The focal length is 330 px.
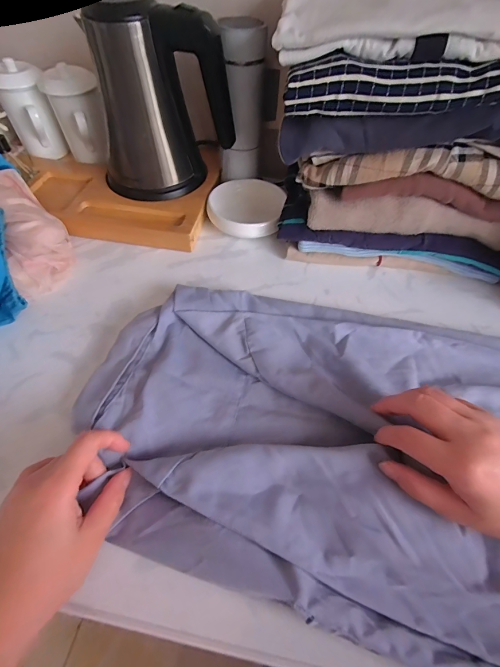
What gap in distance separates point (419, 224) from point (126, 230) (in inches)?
15.05

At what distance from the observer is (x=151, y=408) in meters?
0.294

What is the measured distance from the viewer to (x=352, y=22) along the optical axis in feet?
0.969

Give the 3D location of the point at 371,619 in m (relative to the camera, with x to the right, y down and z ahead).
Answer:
(0.080, 0.188, 0.215)

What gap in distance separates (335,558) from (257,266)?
33.3 centimetres

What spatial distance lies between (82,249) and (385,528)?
1.508 ft

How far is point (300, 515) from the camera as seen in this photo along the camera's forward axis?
9.79 inches

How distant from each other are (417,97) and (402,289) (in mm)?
210

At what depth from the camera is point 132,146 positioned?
1.502ft

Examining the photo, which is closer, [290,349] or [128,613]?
[128,613]

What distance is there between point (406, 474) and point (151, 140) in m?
0.497

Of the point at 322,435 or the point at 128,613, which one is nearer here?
the point at 128,613

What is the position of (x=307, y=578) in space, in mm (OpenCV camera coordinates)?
(38, 164, 220)

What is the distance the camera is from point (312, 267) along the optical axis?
440 millimetres

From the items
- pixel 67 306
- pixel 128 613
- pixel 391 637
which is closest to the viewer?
pixel 391 637

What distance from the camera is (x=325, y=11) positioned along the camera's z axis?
0.317m

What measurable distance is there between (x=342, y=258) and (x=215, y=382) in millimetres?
249

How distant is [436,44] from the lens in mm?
284

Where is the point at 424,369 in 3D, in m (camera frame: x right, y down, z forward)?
(0.185, 0.038, 0.346)

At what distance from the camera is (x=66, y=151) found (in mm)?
540

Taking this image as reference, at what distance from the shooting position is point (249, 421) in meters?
0.306

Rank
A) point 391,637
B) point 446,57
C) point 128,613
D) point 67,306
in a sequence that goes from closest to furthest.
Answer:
point 391,637 < point 128,613 < point 446,57 < point 67,306

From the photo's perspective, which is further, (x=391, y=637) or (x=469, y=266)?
(x=469, y=266)
